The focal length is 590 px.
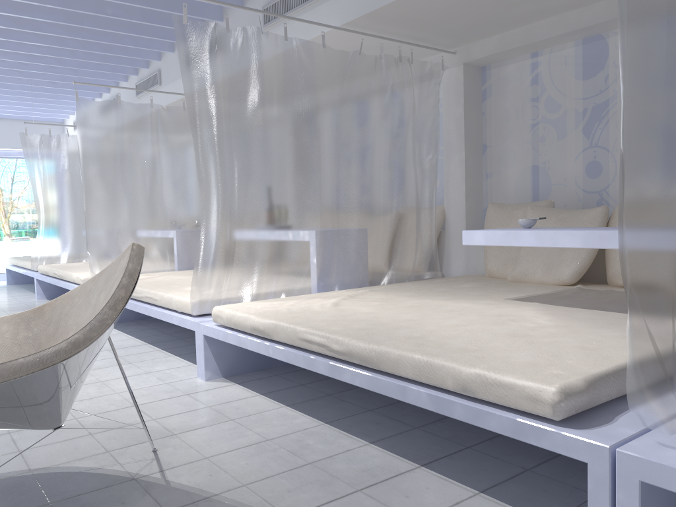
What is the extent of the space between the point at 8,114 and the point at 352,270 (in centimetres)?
717

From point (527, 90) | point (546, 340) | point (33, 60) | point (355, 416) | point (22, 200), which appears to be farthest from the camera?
point (22, 200)

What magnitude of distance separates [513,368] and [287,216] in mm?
2018

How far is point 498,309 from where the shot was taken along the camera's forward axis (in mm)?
2506

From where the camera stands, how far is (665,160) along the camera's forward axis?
1423mm

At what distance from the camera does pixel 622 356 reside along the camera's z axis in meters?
1.68

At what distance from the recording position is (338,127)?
362 cm

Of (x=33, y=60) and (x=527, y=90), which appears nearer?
(x=527, y=90)

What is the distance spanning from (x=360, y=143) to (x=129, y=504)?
2.52 m

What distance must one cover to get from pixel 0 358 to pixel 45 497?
1.89ft

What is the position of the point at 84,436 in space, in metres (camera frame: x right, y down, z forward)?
(-0.99, 0.72, 2.29)

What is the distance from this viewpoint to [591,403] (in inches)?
58.8

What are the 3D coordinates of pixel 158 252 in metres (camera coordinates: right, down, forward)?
(-1.59, -0.01, 5.16)

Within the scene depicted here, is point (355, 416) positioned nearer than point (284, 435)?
No

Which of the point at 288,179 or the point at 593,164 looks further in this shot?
the point at 593,164

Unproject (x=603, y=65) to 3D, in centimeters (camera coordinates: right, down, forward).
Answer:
(160, -113, 352)

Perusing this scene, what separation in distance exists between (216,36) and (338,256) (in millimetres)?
1440

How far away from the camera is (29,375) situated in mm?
1504

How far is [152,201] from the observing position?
16.8ft

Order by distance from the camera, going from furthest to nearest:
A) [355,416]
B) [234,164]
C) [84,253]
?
[84,253] > [234,164] > [355,416]

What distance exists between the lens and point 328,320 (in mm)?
2427

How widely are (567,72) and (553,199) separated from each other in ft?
2.63

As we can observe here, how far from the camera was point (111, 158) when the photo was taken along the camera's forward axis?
4901mm
